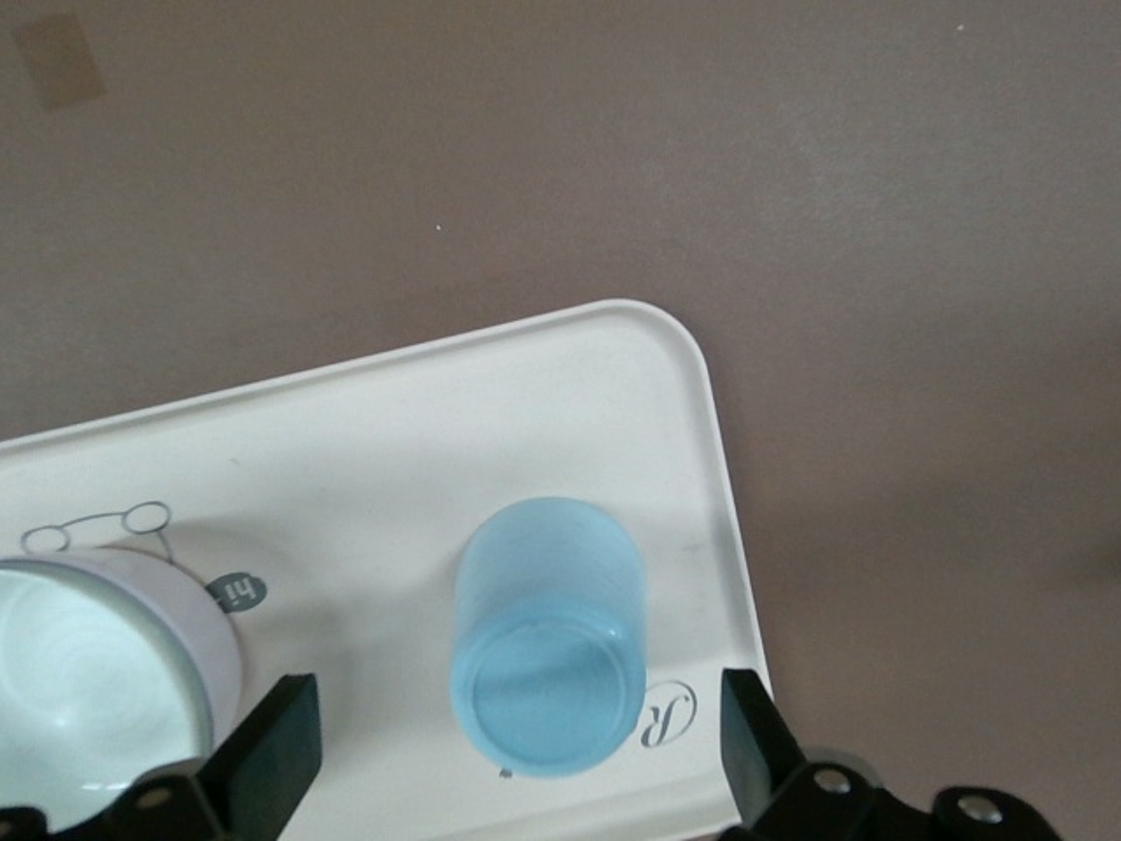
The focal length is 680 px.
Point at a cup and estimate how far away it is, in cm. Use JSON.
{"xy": [549, 659], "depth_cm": 18.9}
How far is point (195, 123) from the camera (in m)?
0.247
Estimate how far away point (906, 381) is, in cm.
26.7
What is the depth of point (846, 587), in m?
0.277
